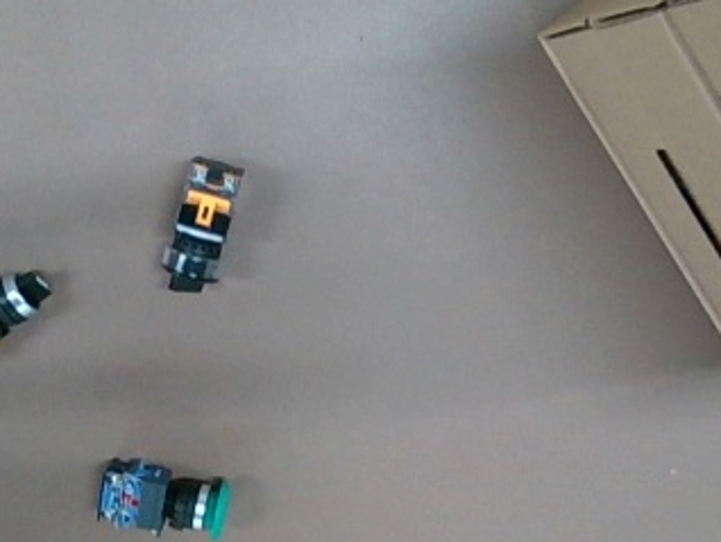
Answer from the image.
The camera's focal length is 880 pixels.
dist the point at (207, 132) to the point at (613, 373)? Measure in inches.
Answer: ~11.4 in
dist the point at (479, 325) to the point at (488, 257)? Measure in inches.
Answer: ~1.7 in
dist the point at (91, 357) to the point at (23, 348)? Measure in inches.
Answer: ~1.6 in
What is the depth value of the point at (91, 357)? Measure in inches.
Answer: ~20.8 in
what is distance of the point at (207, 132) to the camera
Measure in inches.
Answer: ~20.1 in
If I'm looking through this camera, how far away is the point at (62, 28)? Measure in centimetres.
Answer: ~49.3 cm
